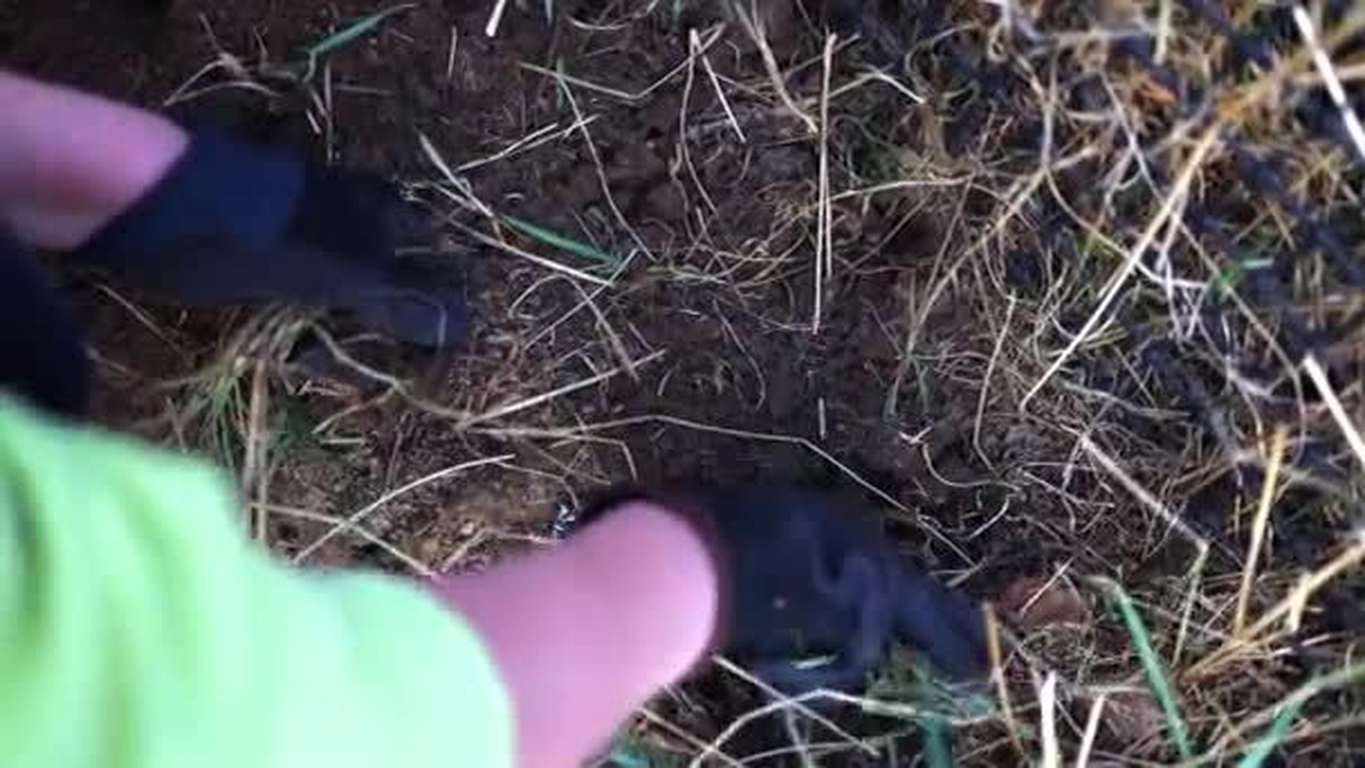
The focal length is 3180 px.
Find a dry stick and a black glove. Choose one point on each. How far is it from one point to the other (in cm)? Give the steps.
Dry stick: pixel (726, 432), depth ≈ 155.4 cm
Black glove: pixel (822, 589), depth ≈ 141.0 cm
Offset in the image plane ≈ 7.9 cm
Depth offset = 155.4 − 141.0 = 14.4 cm
Straight-line distance = √(offset in the image plane² + depth offset²) = √(7.9² + 14.4²) = 16.4 cm
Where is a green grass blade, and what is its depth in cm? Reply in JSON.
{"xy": [1152, 665], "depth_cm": 150.7}
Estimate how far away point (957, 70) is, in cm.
151.3
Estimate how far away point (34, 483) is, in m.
1.144
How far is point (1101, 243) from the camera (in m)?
1.466
